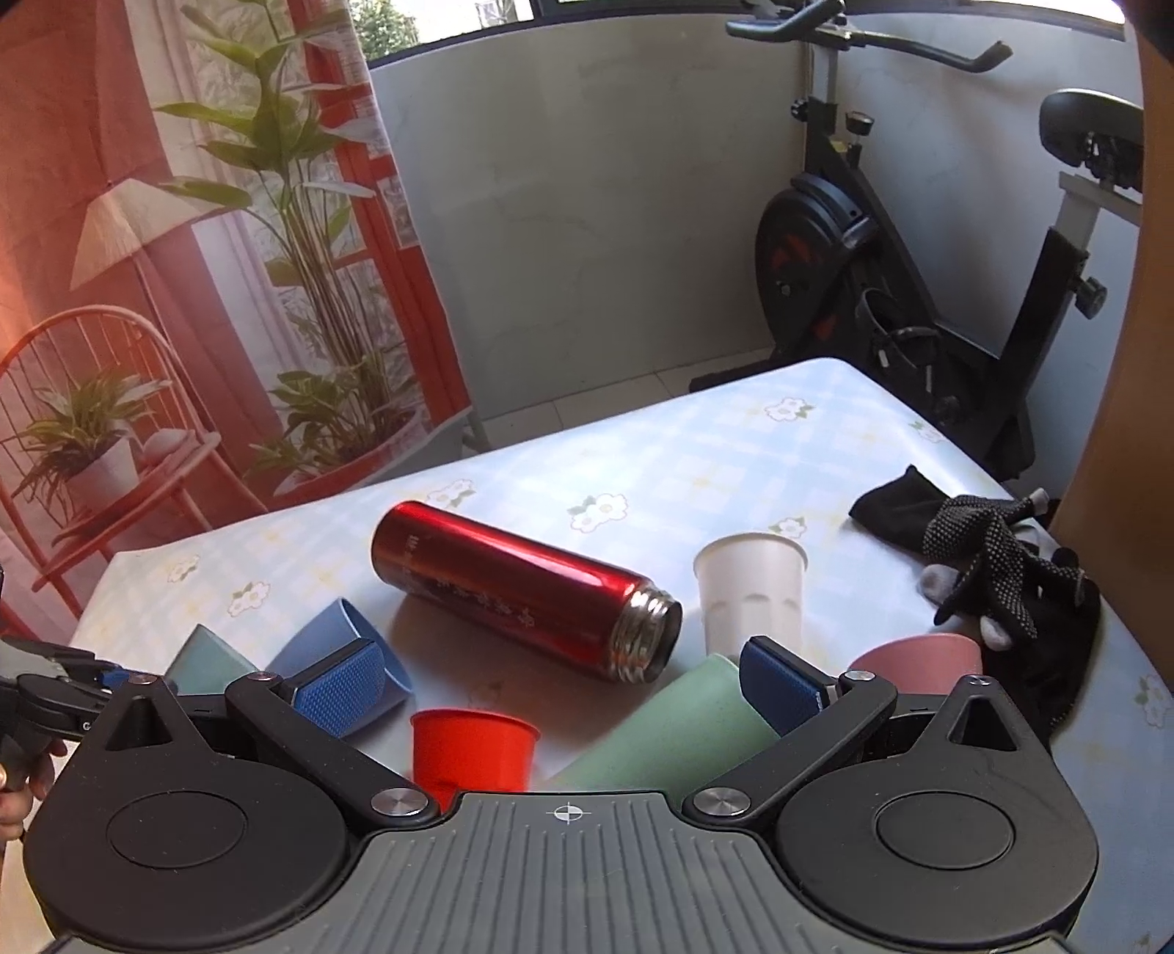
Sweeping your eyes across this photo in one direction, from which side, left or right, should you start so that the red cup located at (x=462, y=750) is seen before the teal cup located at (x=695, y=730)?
left

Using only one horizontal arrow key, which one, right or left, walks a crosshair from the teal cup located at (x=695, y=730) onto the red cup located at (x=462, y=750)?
left

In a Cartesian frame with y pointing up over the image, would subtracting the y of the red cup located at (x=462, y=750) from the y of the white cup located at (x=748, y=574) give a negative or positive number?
positive

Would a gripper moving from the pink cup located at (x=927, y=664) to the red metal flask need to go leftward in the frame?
yes

